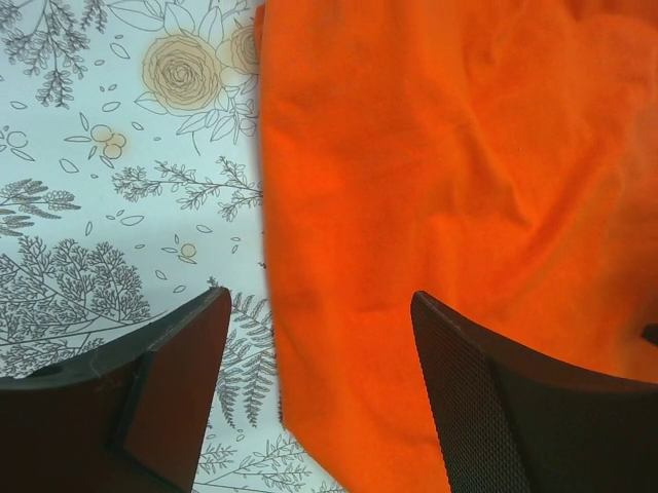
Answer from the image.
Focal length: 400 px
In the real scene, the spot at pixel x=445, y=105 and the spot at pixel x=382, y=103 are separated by 3.7 cm, point to point.
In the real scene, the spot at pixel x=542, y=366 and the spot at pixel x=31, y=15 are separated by 24.7 cm, point to point.
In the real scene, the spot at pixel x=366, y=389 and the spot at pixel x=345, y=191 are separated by 12.3 cm, point to point.
